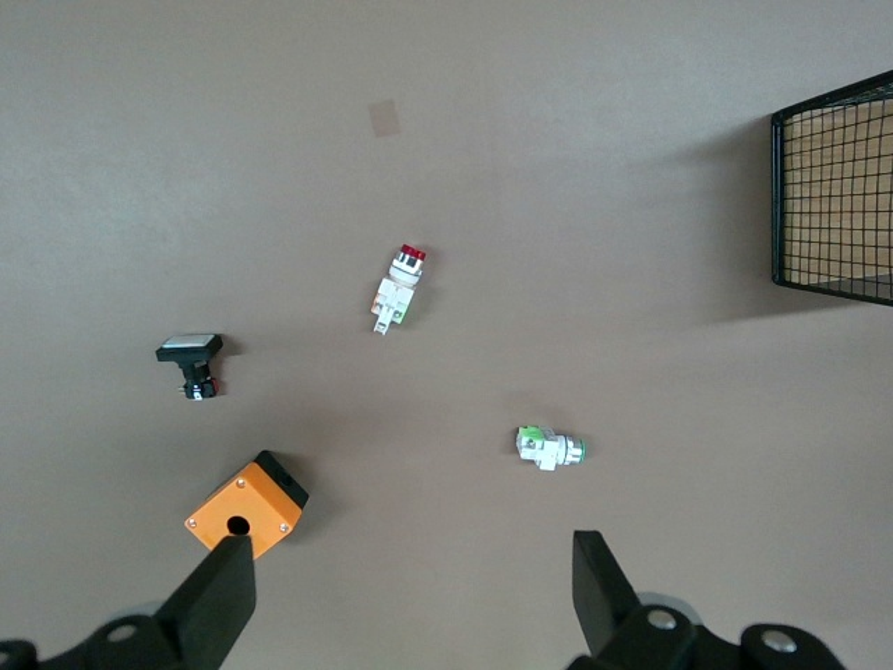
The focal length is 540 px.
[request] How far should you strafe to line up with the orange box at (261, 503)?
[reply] I'd say 6.5 inches left.
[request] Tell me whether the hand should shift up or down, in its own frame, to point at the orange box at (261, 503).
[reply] You'd move down.
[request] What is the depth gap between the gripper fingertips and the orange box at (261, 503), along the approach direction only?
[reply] I'd say 12.8 inches.
